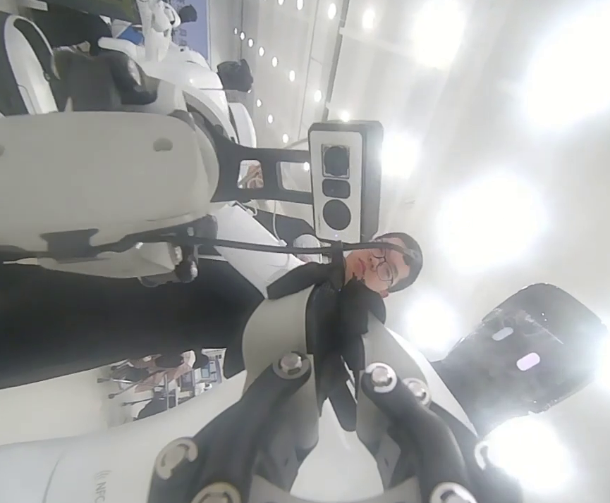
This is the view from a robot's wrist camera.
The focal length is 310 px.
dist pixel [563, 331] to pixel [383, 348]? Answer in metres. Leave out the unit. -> 0.450
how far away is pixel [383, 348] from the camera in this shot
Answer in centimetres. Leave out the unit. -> 9.8
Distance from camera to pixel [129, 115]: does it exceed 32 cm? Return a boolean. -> False
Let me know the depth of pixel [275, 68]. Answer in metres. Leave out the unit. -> 6.879
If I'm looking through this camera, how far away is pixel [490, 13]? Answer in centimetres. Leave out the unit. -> 395.3
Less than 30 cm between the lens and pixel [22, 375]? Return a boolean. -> False
